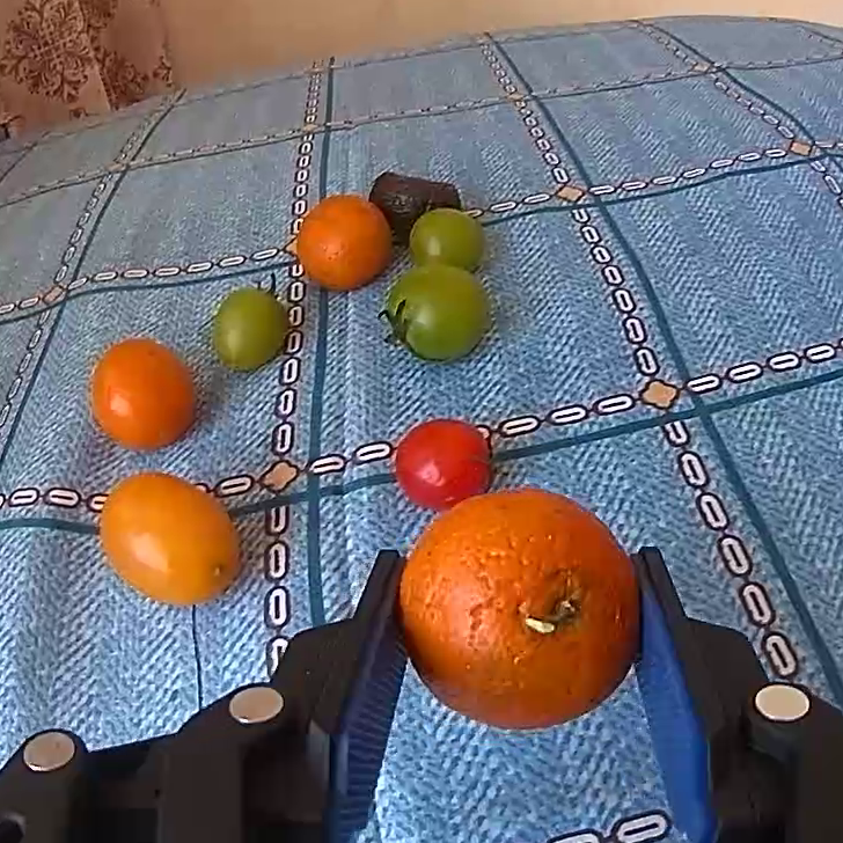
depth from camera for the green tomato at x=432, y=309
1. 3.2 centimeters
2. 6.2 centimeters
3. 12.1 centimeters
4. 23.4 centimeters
4

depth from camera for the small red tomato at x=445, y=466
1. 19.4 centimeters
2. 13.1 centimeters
1

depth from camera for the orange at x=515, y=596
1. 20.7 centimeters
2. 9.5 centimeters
2

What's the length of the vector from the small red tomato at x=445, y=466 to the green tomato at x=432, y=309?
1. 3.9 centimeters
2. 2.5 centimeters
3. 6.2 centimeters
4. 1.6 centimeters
3

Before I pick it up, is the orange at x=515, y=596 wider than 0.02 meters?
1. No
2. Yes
2

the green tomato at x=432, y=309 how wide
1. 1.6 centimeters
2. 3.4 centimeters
2

